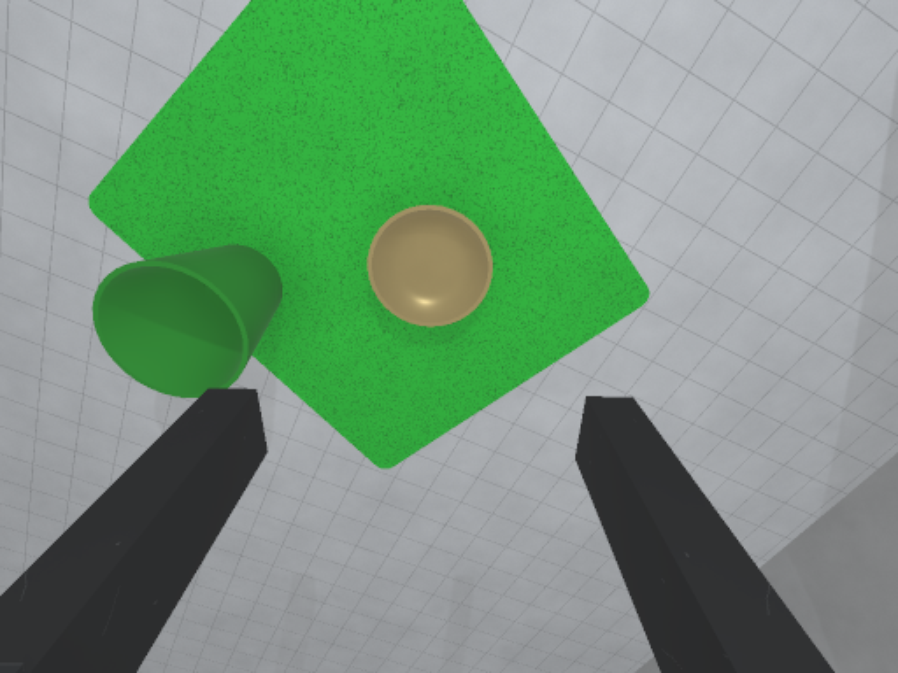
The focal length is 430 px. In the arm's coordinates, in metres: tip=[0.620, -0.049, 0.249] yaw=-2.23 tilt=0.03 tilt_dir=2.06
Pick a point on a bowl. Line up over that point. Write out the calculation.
Bowl: at (430, 265)
Going straight down, the gripper lands at: (442, 253)
Error right in the image ≈ -0.008 m
Error up in the image ≈ -0.009 m
Image right, in the arm's axes = (cos(yaw), sin(yaw)) = (cos(-2.23), sin(-2.23)) = (-0.612, -0.790)
Image up, in the arm's axes = (-sin(yaw), cos(yaw)) = (0.790, -0.612)
Move = error right × image right + error up × image up = -0.008 × (-0.612, -0.790) + (-0.009) × (0.790, -0.612) = (-0.002, 0.012) m
Goal = tip + move = (0.620, -0.049) + (-0.002, 0.012) = (0.618, -0.037) m
Length of the move = √((-0.002)² + 0.012²) = 0.012 m
Lined up to begin with (within 0.02 m)? 0.012 < 0.02, so yes
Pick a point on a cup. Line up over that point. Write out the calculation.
Cup: at (186, 318)
Going straight down, the gripper lands at: (442, 253)
Error right in the image ≈ -0.178 m
Error up in the image ≈ -0.044 m
Image right, in the arm's axes = (cos(yaw), sin(yaw)) = (cos(-2.23), sin(-2.23)) = (-0.612, -0.790)
Image up, in the arm's axes = (-sin(yaw), cos(yaw)) = (0.790, -0.612)
Move = error right × image right + error up × image up = -0.178 × (-0.612, -0.790) + (-0.044) × (0.790, -0.612) = (0.074, 0.168) m
Goal = tip + move = (0.620, -0.049) + (0.074, 0.168) = (0.694, 0.119) m
Length of the move = √(0.074² + 0.168²) = 0.184 m
Lined up to begin with (within 0.02 m)? 0.184 ≥ 0.02, so no
